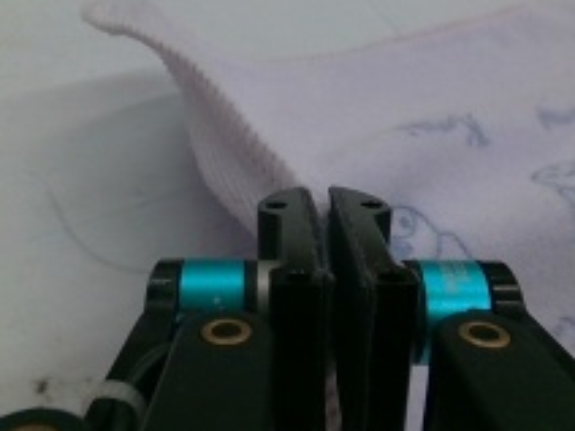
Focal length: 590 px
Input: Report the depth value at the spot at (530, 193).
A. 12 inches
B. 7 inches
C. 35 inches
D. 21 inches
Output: B. 7 inches
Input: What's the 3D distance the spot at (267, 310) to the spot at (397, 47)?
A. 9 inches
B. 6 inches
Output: B. 6 inches
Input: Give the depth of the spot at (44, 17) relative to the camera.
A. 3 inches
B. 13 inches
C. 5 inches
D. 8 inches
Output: D. 8 inches
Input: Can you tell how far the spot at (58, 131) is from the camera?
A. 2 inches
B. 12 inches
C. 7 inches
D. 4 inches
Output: C. 7 inches
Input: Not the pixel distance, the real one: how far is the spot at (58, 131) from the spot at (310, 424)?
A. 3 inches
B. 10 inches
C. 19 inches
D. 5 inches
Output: D. 5 inches
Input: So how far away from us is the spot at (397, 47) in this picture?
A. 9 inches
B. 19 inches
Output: A. 9 inches
